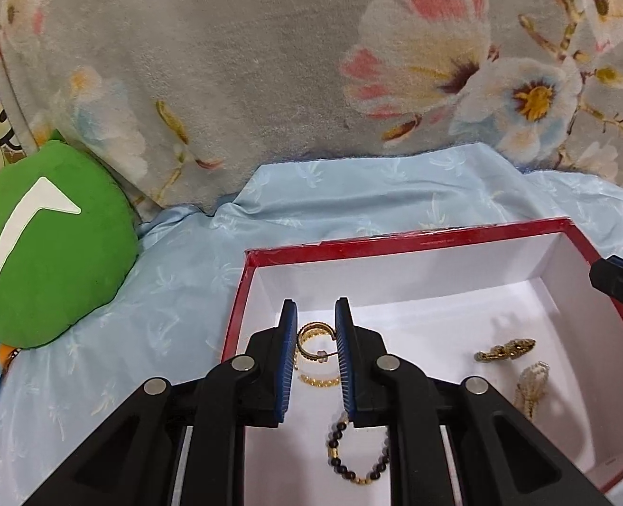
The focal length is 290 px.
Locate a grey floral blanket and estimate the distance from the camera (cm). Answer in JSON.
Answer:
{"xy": [315, 42], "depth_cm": 24.4}

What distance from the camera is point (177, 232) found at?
0.399m

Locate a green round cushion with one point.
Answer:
[40,246]

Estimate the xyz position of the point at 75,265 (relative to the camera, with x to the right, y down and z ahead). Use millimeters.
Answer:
(-321, 24, 302)

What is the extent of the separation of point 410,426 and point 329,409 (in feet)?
0.628

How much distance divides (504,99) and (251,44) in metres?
0.311

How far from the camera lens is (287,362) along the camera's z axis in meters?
0.087

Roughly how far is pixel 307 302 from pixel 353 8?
0.298 m

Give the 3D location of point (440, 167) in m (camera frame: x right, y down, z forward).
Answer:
(0.168, -0.110, 0.343)

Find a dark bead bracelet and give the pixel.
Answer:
[357,455]

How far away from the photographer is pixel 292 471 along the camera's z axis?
0.601 ft

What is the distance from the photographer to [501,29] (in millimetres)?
197

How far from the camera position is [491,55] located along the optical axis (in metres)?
0.228

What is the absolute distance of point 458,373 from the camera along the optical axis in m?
0.221

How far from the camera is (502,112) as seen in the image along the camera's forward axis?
28.7cm

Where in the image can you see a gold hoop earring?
[315, 341]

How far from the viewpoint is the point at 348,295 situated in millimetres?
277

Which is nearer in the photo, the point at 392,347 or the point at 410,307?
the point at 392,347

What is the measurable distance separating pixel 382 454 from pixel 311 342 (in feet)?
0.408

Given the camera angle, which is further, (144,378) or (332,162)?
(332,162)

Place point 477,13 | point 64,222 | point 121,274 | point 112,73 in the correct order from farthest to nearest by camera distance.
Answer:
point 121,274 > point 64,222 > point 112,73 > point 477,13
